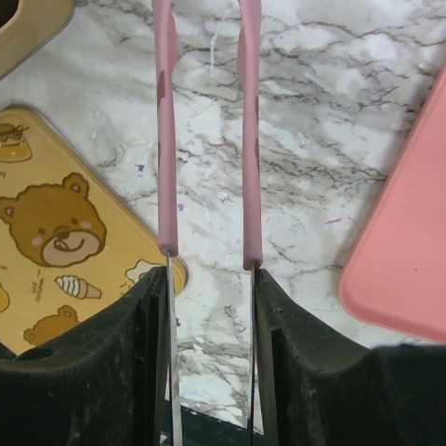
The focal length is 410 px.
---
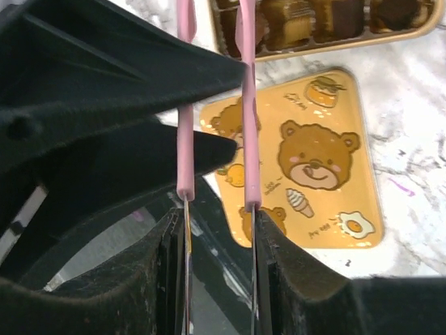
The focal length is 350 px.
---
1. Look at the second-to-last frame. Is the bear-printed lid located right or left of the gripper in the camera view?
left
